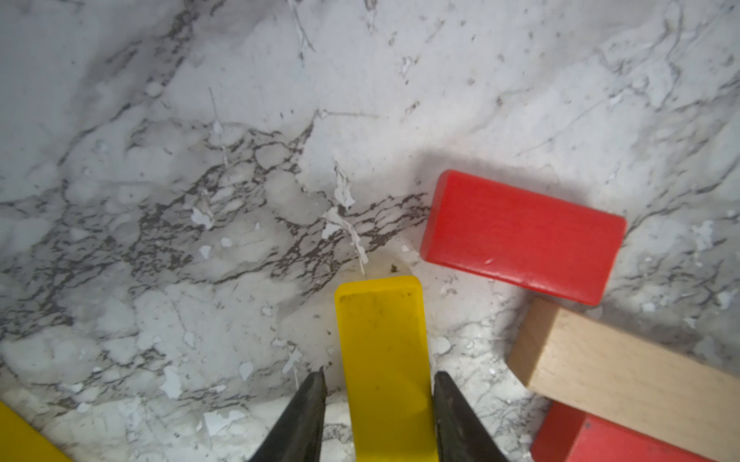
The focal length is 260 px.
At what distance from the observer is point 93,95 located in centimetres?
9.7

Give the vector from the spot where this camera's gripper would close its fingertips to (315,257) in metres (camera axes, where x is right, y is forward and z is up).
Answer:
(-0.023, 0.006, 0.042)

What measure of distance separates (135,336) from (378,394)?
0.10 meters

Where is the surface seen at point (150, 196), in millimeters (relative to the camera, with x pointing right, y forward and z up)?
(-87, 100, 14)

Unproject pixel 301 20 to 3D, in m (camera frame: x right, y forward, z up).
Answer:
(-0.026, 0.094, 0.073)

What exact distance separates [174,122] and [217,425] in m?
0.12

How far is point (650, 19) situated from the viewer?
0.302 ft

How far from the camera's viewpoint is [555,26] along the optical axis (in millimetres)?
93

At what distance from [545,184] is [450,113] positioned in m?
0.04

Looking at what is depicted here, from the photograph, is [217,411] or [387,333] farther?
[217,411]

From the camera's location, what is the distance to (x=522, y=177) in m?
0.10

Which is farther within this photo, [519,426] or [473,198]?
[519,426]

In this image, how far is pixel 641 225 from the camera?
0.10m

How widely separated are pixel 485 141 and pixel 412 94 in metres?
0.03

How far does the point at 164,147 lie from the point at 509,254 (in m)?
0.13

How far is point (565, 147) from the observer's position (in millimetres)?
97

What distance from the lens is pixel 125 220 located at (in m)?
0.10

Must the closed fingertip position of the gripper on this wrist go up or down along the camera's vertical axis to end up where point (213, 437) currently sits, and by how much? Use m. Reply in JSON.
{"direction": "down", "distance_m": 0.030}

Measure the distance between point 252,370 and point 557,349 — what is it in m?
0.12

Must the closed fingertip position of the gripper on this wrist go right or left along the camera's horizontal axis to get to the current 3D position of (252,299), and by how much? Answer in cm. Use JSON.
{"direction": "left", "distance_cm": 4.8}

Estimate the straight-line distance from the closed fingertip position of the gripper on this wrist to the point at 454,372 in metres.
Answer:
0.03

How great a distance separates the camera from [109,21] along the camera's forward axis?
95 mm

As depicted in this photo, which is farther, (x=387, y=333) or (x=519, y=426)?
(x=519, y=426)

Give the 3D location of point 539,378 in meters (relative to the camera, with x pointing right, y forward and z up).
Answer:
(0.058, 0.090, -0.046)

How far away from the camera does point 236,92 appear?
96mm
